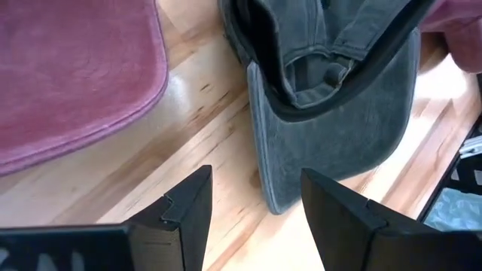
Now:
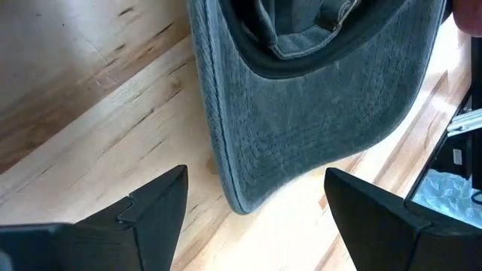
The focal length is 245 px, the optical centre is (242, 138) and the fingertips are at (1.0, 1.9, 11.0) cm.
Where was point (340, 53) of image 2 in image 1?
[343, 100]
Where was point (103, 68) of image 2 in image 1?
[191, 121]
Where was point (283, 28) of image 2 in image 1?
[301, 86]
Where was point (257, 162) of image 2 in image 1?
[284, 179]
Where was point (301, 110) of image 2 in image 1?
[316, 141]
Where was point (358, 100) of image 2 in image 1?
[360, 133]
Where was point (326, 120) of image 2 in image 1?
[335, 148]
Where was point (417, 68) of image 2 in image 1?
[403, 108]
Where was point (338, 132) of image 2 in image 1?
[346, 156]
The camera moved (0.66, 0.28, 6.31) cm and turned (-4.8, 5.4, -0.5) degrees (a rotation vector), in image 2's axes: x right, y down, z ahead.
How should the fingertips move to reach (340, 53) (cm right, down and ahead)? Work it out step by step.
In image 1: (343, 100)
Lens distortion: small
Without the rotation = (343, 100) rotated by (4.8, -5.4, 0.5) degrees = (319, 81)
Shift in y = 81 - 53 = 28 px
Pixels from centre = 81 - 138 = -57 px
Depth = (focal length · move down - pixels from centre · move ahead) / shift = (245 · 0.28 - (-57) · 6.31) / 28 = (68.6 - (-359.67)) / 28 = 428.27 / 28 = 15.3 cm
Right of the camera = (x - centre x) · depth / focal length = (340 - 242) · 15.3 / 245 = 6.1 cm
Down from the camera = (y - centre y) · depth / focal length = (53 - 138) · 15.3 / 245 = -5.3 cm
Offset = (right, down, depth) - fingertips = (6.1, -5.3, 15.3) - (1.0, 1.9, 11.0) = (5.1, -7.2, 4.3) cm
Between the fingers? no
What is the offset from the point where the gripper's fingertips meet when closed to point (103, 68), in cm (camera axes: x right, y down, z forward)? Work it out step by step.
In image 1: (191, 121)
Lens distortion: small
Without the rotation = (191, 121) rotated by (4.8, -5.4, 0.5) degrees = (166, 99)
Shift in x = 166 - 103 = 63 px
Pixels from centre = 166 - 242 = -76 px
Depth = (focal length · move right - pixels from centre · move ahead) / shift = (245 · 0.66 - (-76) · 6.31) / 63 = (161.7 - (-479.56)) / 63 = 641.26 / 63 = 10.2 cm
Right of the camera = (x - centre x) · depth / focal length = (103 - 242) · 10.2 / 245 = -5.8 cm
Down from the camera = (y - centre y) · depth / focal length = (68 - 138) · 10.2 / 245 = -2.9 cm
Offset = (right, down, depth) - fingertips = (-5.8, -2.9, 10.2) - (1.0, 1.9, 11.0) = (-6.8, -4.8, -0.8) cm
Between the fingers? no
